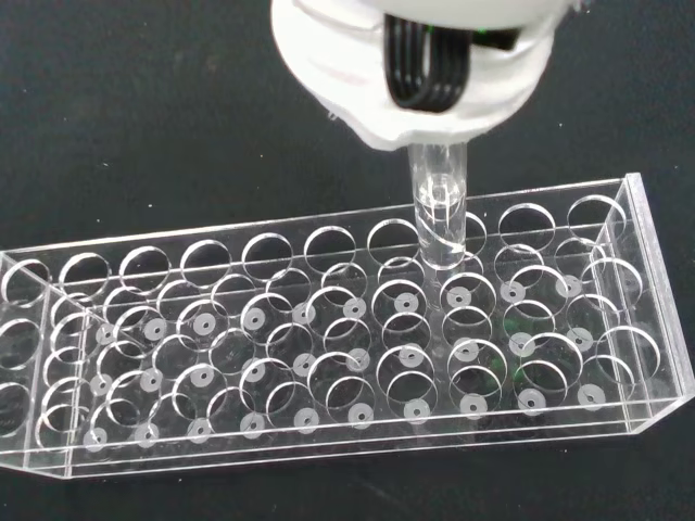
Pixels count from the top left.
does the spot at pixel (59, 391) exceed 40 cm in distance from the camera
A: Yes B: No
B
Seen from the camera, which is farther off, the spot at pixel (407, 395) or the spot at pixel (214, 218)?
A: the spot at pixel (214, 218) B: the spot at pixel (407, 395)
A
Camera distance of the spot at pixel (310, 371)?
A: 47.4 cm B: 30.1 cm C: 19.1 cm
B
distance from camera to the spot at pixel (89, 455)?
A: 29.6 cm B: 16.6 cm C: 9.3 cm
A
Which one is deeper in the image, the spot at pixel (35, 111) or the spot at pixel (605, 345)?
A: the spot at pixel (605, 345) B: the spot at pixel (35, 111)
B
